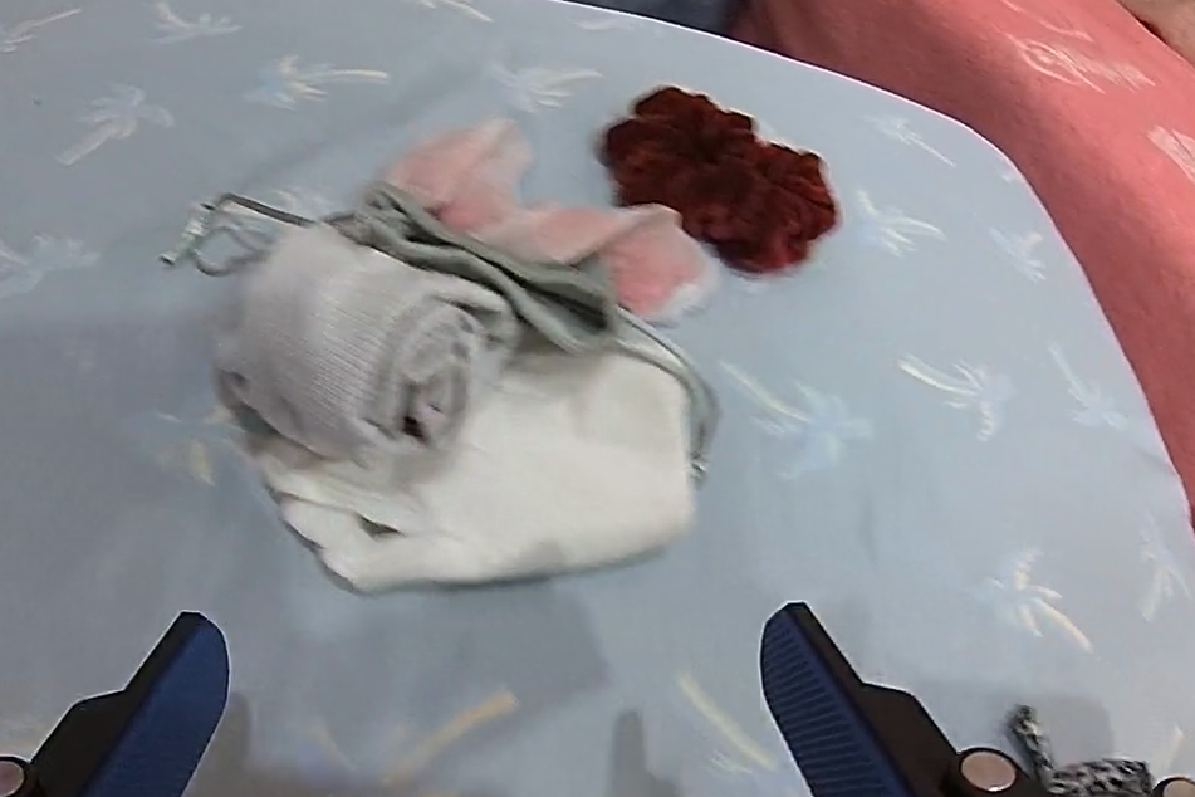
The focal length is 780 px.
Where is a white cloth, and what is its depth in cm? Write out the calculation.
Position in the image: (566, 465)
Endpoints: (283, 512), (688, 436)
Apparent size = √((688 - 283)² + (512 - 436)²) = 412 px
True size ≈ 10.0 cm
Depth = focal length × true size / apparent size = 780 × 10.0 / 412 = 18.9 cm
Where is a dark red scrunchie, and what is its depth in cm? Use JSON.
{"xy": [754, 199], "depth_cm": 25.0}
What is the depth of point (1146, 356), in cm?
36.2
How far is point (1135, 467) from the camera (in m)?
0.250
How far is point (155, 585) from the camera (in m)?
0.166
